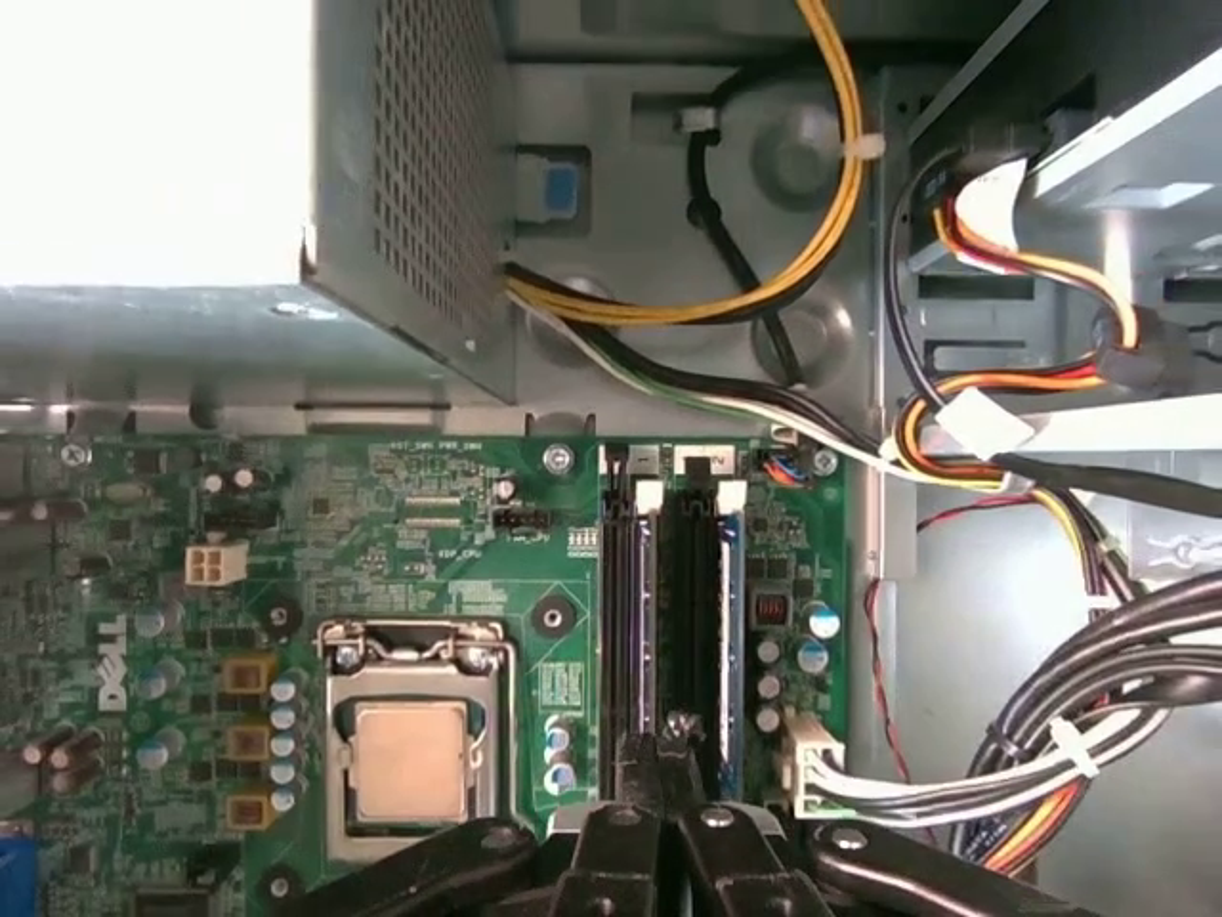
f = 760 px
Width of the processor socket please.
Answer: Approx. 3.1 centimetres.
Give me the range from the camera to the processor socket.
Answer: Approx. 20.1 centimetres.
